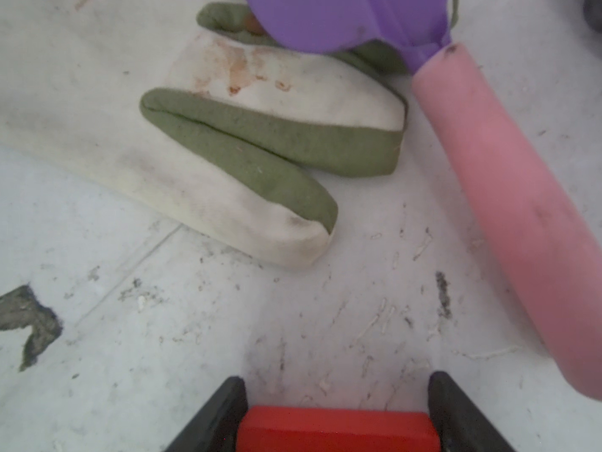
Which would the camera see as farther away: pixel (478, 87) or pixel (106, 18)? Reply in plain English.
Pixel (106, 18) is the farther one.
What's the depth to pixel (474, 255) in cm? Reply in plain English.
About 9.5cm.
How far from the camera would you say pixel (14, 69) is in cm? Reply in plain English.
Close to 12.1cm.
Check: pixel (192, 339) nearer than 24cm to camera?
yep
What is the depth value of pixel (10, 404) in cm? Reply in plain English.
Depth: 11.6cm.
